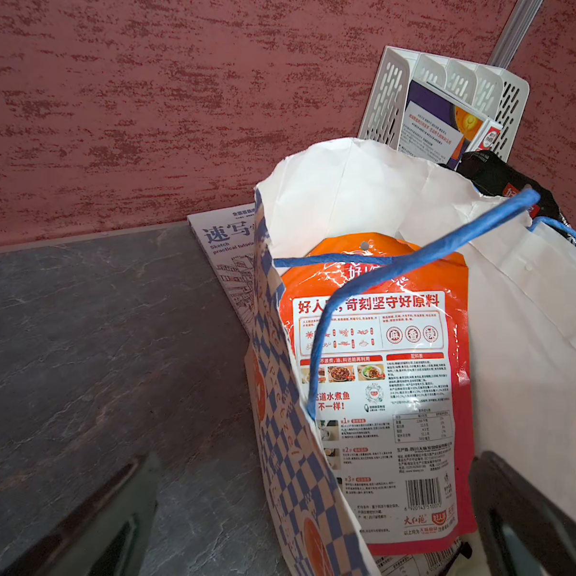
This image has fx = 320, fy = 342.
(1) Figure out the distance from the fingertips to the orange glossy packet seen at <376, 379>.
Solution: Approximately 22.2 cm
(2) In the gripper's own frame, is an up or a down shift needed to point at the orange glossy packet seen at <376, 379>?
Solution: Down
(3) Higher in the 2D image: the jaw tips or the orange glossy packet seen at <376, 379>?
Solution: The orange glossy packet seen at <376, 379>
